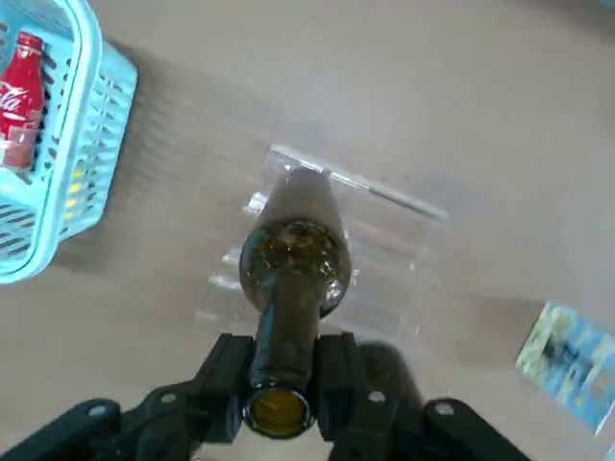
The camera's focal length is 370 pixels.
i need the depth for the spot at pixel (20, 319)
Use inches. A rough figure will do. Digits only. Answer: 24
If I'm looking through this camera, how far away is the spot at pixel (388, 60) in inches? A rough figure will do. Digits only. Answer: 21
Which one's nearer, the spot at pixel (101, 122) or the spot at pixel (600, 113)? Answer: spot at pixel (101, 122)
